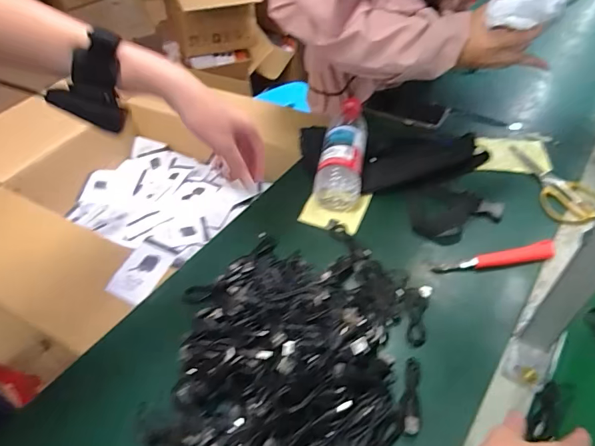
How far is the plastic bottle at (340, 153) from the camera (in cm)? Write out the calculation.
Edges: (348, 97), (334, 211)
True size parallel to the image plane ≈ 18.5 cm
Size in the image = sqrt((348 - 334)^2 + (211 - 97)^2) = 115 px
Focal length ≈ 420 px
Depth = focal length * true size / size in the image = 420 * 18.5 / 115 = 67.6 cm
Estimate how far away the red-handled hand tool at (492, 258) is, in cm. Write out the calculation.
Edges: (434, 273), (555, 245)
True size parallel to the image plane ≈ 16.0 cm
Size in the image = sqrt((555 - 434)^2 + (273 - 245)^2) = 124 px
Depth = focal length * true size / size in the image = 420 * 16.0 / 124 = 54.2 cm
